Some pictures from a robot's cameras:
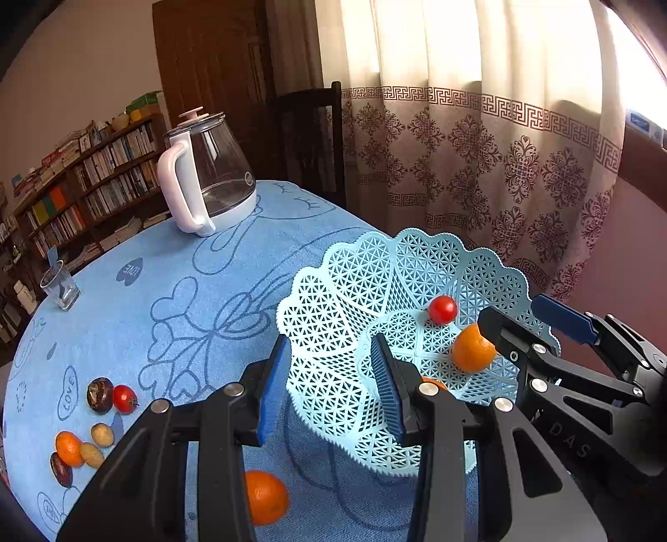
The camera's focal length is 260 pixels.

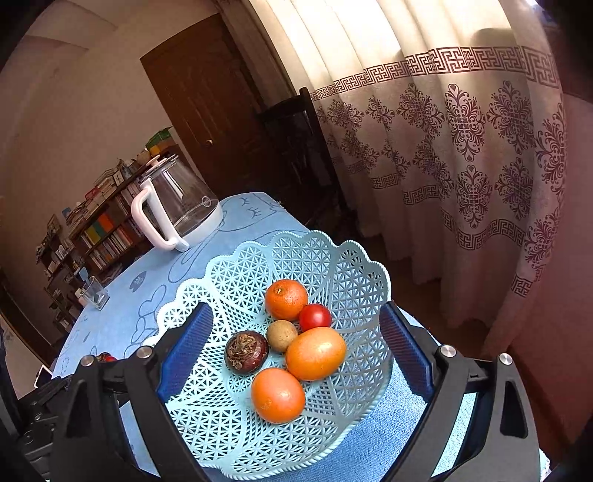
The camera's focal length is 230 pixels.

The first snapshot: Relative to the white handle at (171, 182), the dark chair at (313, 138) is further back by 852 millimeters.
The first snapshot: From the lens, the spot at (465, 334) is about 176 millimeters away.
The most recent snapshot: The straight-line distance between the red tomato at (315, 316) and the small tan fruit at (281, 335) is 31 millimeters.
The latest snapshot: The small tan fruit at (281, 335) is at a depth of 168 millimeters.
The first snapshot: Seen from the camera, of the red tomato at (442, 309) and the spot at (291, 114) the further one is the spot at (291, 114).
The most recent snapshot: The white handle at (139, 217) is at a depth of 351 millimeters.
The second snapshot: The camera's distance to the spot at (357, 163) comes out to 990 millimeters.
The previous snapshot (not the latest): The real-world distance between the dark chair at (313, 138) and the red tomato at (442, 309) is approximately 1164 millimeters.
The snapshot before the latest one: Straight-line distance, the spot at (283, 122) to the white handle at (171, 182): 1072 millimeters.
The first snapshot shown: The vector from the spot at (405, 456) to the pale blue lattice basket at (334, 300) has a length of 142 millimeters.
